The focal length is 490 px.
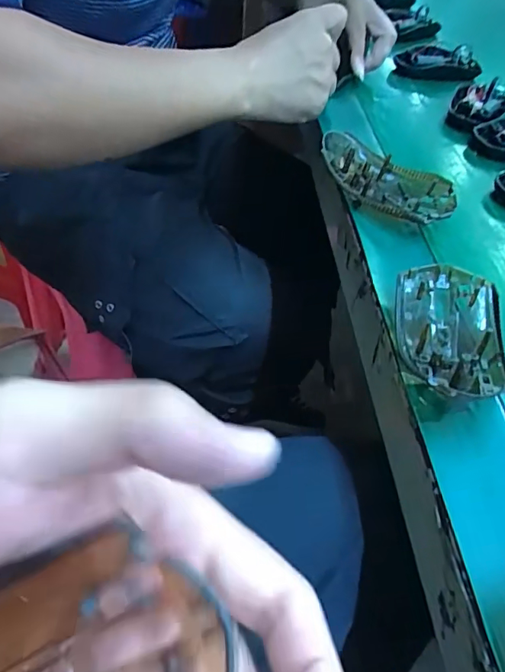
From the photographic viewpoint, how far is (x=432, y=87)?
550 mm

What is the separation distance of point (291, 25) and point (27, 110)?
242mm

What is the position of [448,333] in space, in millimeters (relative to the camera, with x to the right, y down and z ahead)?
(120, -2, 301)

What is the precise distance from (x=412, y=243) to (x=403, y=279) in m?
0.059

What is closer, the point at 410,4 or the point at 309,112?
the point at 309,112

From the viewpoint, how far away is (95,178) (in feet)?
1.804

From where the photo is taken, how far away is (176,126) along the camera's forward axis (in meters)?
0.377

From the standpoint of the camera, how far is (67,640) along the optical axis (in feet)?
0.391

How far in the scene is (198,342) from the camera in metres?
0.530

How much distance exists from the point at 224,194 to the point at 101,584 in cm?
74.9

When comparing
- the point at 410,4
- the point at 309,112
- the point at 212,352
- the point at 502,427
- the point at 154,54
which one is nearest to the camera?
the point at 502,427

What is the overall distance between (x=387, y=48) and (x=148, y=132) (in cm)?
31.7

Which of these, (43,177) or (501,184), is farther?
(43,177)

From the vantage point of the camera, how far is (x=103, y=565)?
116 mm

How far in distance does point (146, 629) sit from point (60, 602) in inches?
0.85

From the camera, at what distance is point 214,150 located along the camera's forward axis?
0.756 metres

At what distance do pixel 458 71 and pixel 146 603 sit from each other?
635 millimetres

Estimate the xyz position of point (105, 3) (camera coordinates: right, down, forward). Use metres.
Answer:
(-0.149, -0.338, 0.501)

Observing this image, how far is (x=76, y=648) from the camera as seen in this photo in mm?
119

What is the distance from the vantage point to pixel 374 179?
1.315 ft

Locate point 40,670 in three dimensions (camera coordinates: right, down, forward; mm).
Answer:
(-51, 81, 119)

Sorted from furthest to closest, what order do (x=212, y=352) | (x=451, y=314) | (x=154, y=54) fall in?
(x=212, y=352) > (x=154, y=54) > (x=451, y=314)

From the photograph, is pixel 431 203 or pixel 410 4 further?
pixel 410 4
